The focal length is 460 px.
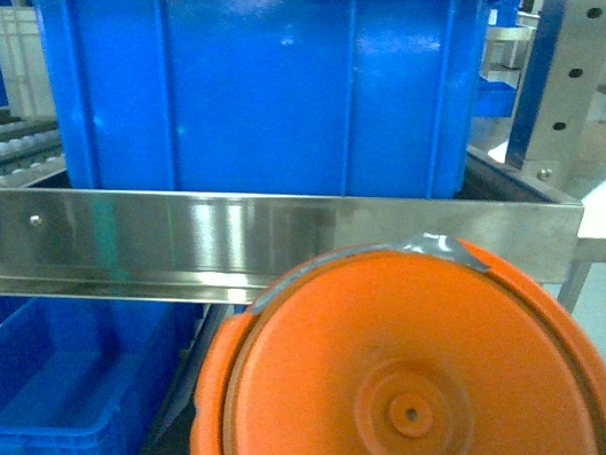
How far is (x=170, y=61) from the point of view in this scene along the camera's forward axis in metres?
0.341

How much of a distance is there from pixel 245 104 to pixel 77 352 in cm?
93.3

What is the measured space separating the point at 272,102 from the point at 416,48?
0.362 ft

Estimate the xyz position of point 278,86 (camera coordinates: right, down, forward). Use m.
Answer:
(-0.018, -0.104, 0.346)

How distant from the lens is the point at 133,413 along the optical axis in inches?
29.90

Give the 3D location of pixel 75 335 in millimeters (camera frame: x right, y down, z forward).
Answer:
(-529, 250, 1042)

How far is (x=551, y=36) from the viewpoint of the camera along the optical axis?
1.522 feet

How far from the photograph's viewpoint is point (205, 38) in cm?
33.6

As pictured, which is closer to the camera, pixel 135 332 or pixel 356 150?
pixel 356 150

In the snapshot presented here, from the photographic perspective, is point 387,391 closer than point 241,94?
Yes

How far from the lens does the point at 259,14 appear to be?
1.078 feet

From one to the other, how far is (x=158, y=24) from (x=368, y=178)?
189mm

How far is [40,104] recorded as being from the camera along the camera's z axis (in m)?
1.009

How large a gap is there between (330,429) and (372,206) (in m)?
0.265

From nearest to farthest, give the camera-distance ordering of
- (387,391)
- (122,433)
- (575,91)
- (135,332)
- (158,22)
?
(387,391) → (158,22) → (575,91) → (122,433) → (135,332)

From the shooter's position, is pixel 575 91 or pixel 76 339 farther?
pixel 76 339

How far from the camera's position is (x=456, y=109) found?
35.4 centimetres

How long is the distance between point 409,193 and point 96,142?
253 mm

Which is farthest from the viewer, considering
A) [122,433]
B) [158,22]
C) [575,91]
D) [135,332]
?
[135,332]

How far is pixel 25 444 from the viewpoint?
64.5 cm

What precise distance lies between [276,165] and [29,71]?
0.887 metres

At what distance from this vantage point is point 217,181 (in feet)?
1.224

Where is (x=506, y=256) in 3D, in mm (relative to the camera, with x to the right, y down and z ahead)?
(161, 23, 367)
